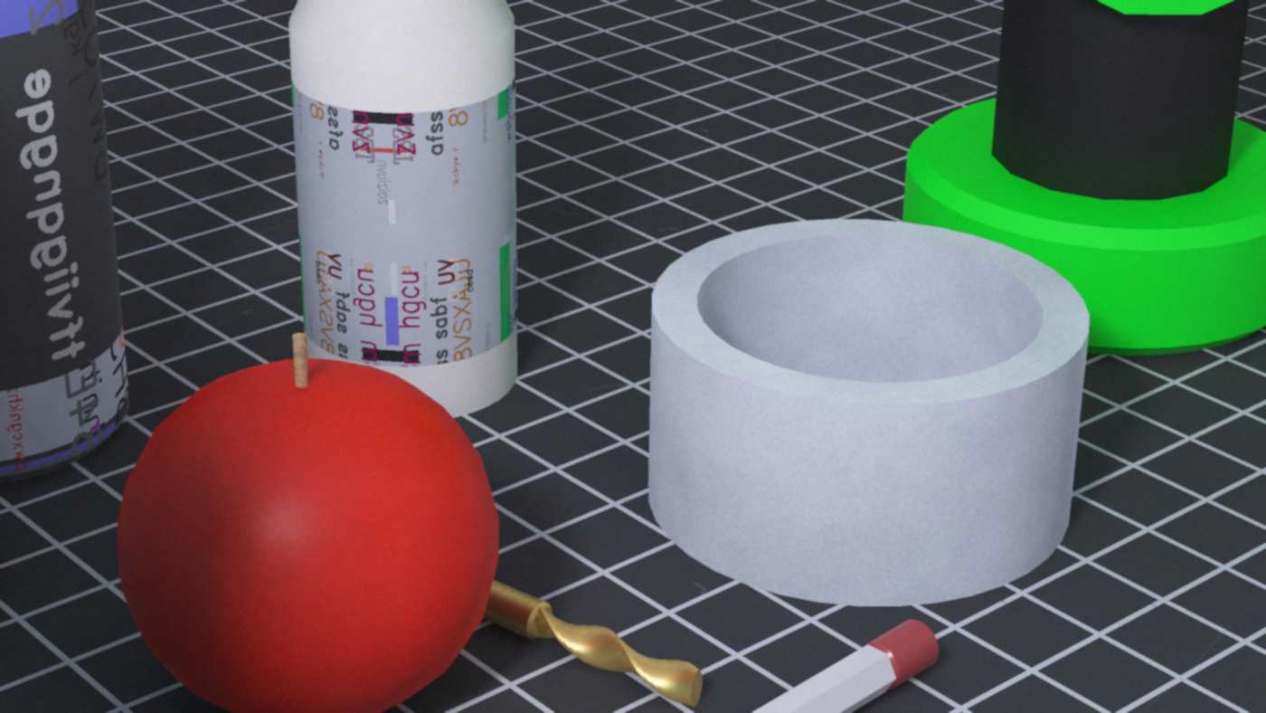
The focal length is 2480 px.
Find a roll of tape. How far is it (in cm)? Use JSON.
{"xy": [860, 450], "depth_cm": 50.8}
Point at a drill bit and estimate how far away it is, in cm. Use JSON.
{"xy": [591, 643], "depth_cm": 50.1}
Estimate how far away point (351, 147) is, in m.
0.567
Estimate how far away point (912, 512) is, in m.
0.515
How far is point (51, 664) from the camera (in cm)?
50.1
